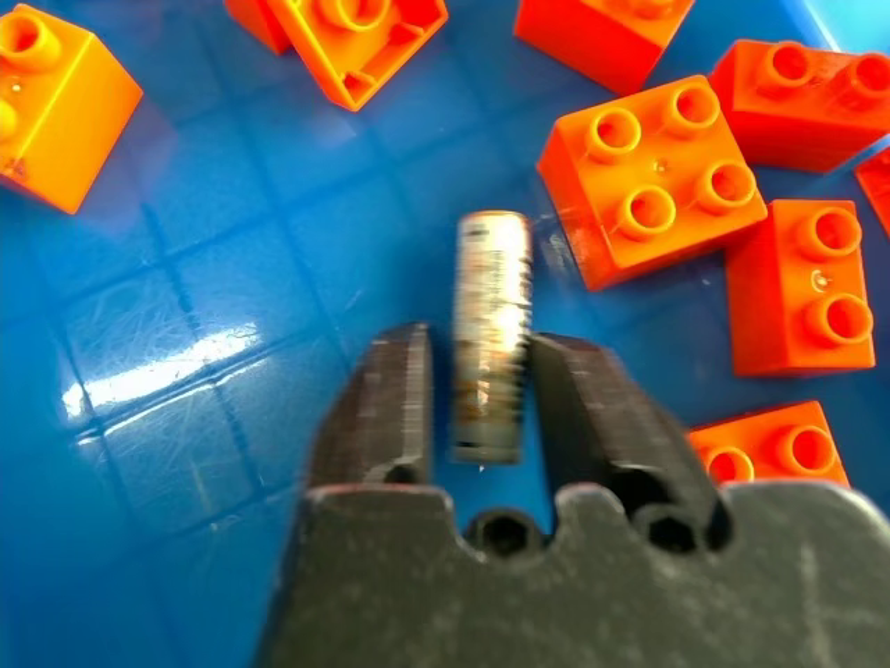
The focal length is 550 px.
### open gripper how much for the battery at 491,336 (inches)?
0.6 inches

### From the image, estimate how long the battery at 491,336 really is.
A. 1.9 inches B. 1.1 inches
A.

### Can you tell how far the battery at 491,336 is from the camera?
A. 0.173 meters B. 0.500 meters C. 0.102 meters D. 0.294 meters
C.

